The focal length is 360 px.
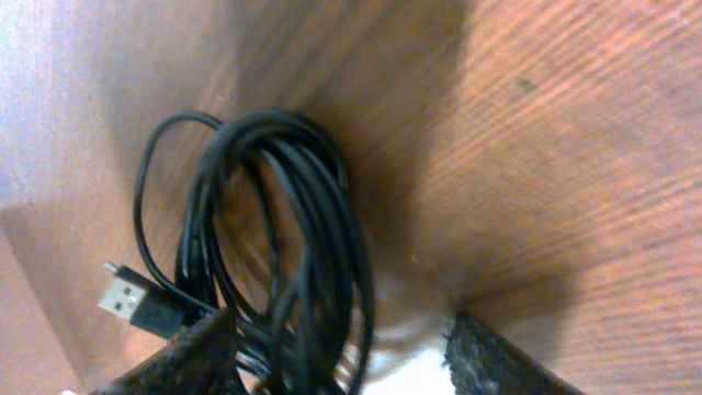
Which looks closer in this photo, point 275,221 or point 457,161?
point 457,161

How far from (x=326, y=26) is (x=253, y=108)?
0.041m

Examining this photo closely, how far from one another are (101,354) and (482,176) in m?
0.542

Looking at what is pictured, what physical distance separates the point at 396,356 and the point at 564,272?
0.200ft

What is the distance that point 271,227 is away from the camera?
5.32 inches

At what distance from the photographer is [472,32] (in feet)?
0.240

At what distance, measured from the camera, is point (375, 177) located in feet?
0.326

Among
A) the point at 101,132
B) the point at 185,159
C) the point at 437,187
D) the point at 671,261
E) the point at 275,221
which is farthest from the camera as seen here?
the point at 101,132

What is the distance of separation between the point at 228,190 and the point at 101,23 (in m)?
0.116

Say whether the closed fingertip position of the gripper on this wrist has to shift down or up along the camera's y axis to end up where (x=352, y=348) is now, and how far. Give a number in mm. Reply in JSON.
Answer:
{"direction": "down", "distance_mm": 20}

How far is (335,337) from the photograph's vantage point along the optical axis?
0.331ft

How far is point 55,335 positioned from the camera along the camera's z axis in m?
0.707

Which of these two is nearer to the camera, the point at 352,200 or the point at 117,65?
the point at 352,200

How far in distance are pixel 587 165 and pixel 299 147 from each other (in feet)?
0.229

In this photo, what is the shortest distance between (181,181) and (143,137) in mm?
37

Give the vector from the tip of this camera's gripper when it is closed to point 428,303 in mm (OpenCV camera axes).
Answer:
(23, -5, 6)

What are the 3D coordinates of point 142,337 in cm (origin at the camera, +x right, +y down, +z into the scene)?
(-17.6, 12.0, 30.1)

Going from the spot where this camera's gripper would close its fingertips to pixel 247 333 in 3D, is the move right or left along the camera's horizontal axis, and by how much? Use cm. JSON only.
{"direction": "left", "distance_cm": 3.9}

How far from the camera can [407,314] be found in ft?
0.351

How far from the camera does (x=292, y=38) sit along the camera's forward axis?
10.3 cm

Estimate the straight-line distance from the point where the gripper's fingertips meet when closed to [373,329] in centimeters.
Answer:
2.5

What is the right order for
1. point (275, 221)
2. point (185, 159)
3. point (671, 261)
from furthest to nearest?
1. point (185, 159)
2. point (275, 221)
3. point (671, 261)

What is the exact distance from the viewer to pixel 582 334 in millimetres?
77

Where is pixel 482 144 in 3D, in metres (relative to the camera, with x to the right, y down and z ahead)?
(0.030, -0.012, 0.079)

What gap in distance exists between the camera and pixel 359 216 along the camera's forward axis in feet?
0.352

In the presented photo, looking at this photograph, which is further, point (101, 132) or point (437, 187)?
point (101, 132)

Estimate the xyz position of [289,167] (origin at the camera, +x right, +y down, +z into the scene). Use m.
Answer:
(-0.017, -0.008, 0.103)
